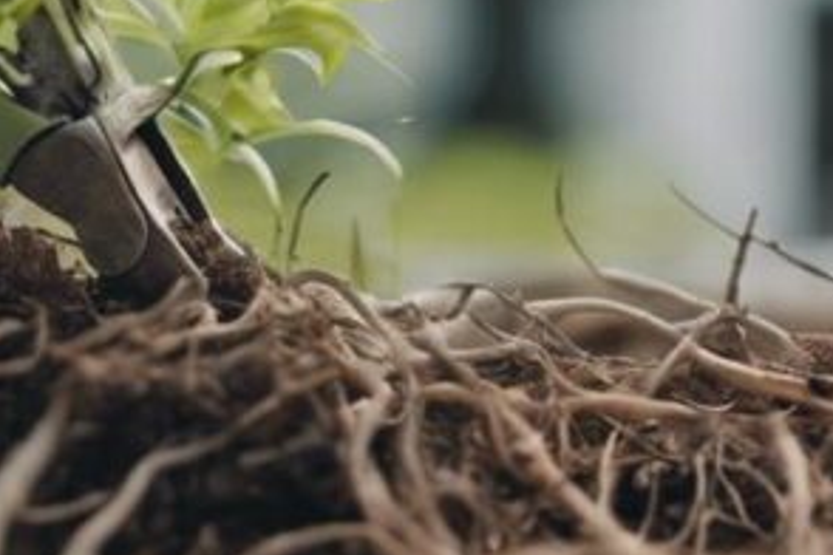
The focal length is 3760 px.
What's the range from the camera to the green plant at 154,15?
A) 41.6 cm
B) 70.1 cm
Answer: B
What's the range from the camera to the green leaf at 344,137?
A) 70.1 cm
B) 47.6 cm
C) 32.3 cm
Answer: A
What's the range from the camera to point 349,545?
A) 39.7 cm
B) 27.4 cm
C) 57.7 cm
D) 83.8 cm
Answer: C
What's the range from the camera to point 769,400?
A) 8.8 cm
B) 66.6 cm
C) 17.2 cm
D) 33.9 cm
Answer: B
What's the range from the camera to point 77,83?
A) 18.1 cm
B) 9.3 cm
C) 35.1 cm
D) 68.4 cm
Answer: D
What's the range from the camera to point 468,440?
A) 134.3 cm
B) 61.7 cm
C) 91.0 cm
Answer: B
